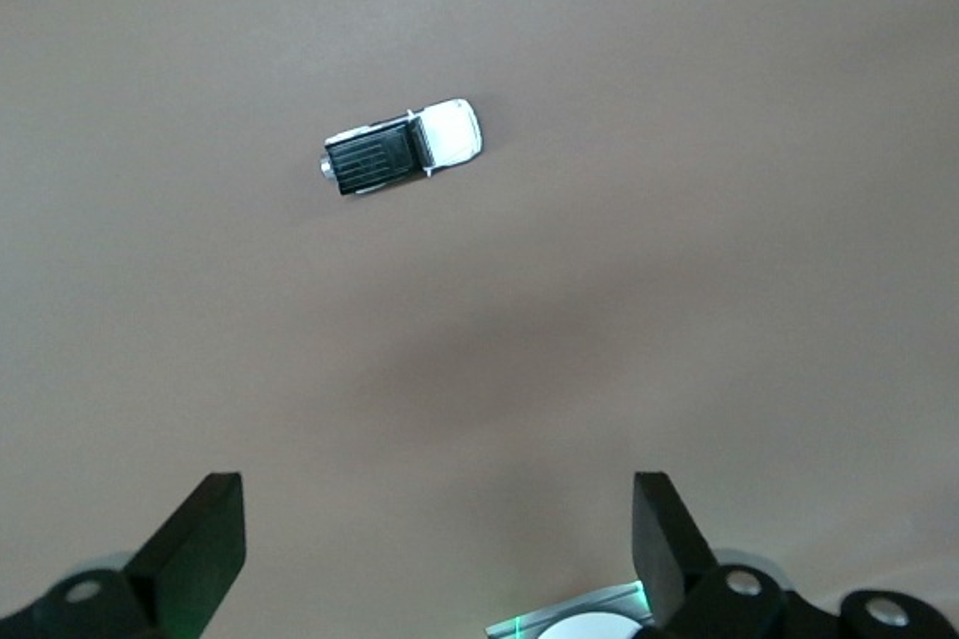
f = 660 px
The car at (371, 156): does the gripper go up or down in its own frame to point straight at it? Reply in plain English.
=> Move the gripper up.
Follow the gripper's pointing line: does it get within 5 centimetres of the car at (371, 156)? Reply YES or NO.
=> NO
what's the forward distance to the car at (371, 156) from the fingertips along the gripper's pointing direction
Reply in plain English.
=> Approximately 38.3 centimetres.
